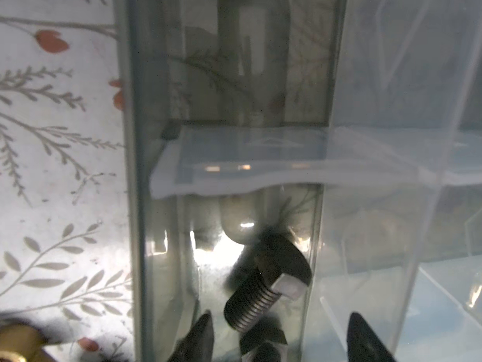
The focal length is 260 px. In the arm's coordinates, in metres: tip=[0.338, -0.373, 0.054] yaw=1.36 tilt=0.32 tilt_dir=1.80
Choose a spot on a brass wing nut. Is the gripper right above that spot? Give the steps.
Brass wing nut: at (2, 358)
Where the gripper would land: (265, 295)
Gap right in the image ≈ -0.102 m
Gap up in the image ≈ -0.016 m
Image right, in the arm's axes = (cos(yaw), sin(yaw)) = (cos(1.36), sin(1.36)) = (0.209, 0.978)
Image up, in the arm's axes = (-sin(yaw), cos(yaw)) = (-0.978, 0.209)
Move = gap right · image right + gap up · image up = -0.102 · (0.209, 0.978) + (-0.016) · (-0.978, 0.209) = (-0.006, -0.103) m
Goal = tip + move = (0.338, -0.373) + (-0.006, -0.103) = (0.332, -0.476) m
Length of the move = √((-0.006)² + (-0.103)²) = 0.103 m
Lined up (within 0.02 m)? 0.103 ≥ 0.02, so no
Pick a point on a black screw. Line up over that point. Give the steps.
Black screw: at (280, 277)
Where the gripper would land: (265, 295)
Gap right in the image ≈ 0.004 m
Gap up in the image ≈ 0.013 m
Image right, in the arm's axes = (cos(yaw), sin(yaw)) = (cos(1.36), sin(1.36)) = (0.209, 0.978)
Image up, in the arm's axes = (-sin(yaw), cos(yaw)) = (-0.978, 0.209)
Move = gap right · image right + gap up · image up = 0.004 · (0.209, 0.978) + 0.013 · (-0.978, 0.209) = (-0.012, 0.007) m
Goal = tip + move = (0.338, -0.373) + (-0.012, 0.007) = (0.326, -0.366) m
Length of the move = √((-0.012)² + 0.007²) = 0.014 m
Lined up already (within 0.02 m)? 0.014 < 0.02, so yes
